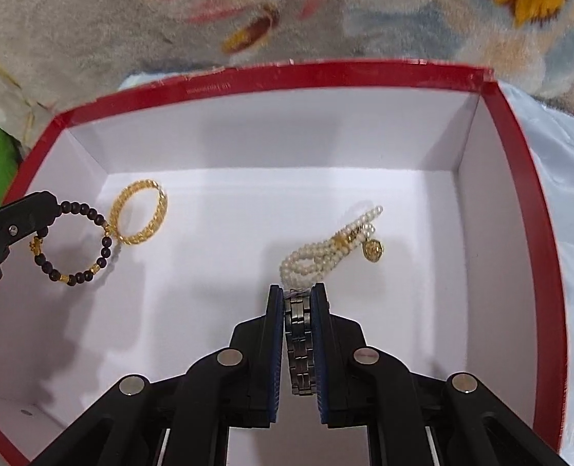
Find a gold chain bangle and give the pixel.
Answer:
(141, 219)

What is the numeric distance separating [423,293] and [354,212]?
0.068 meters

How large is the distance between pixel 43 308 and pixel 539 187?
0.338 metres

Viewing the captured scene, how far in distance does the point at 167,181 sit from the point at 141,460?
23.5 centimetres

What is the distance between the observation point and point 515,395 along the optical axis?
88mm

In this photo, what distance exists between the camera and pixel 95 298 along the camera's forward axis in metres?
0.218

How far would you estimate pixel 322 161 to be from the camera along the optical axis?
0.716ft

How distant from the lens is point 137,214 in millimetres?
245

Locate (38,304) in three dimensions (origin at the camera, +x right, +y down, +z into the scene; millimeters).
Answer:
(-212, 64, 205)

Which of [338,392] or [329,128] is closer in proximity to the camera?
[338,392]

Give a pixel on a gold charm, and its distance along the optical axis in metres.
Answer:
(372, 249), 0.185 metres

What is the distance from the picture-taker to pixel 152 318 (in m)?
0.200

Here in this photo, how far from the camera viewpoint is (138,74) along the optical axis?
9.46 inches

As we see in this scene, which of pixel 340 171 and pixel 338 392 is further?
pixel 340 171

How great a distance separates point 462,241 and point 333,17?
16.9 centimetres

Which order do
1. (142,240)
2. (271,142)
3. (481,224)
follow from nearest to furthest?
(481,224)
(271,142)
(142,240)

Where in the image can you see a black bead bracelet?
(74, 246)

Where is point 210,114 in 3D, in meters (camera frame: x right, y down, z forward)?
(-0.050, -0.076, 0.193)

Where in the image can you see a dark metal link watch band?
[298,344]

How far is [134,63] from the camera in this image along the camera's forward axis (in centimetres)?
23.2

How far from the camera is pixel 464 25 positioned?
5.98 inches
